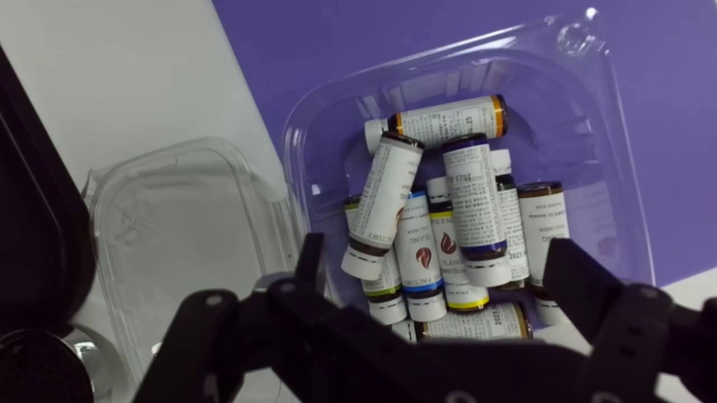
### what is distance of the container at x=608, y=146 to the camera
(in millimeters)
212 millimeters

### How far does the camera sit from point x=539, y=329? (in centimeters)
24.7 centimeters

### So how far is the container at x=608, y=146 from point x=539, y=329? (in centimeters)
11.3 centimeters

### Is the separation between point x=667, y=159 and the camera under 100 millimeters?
no

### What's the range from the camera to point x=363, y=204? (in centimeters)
21.5 centimeters

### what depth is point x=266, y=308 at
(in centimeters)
11.2 centimeters

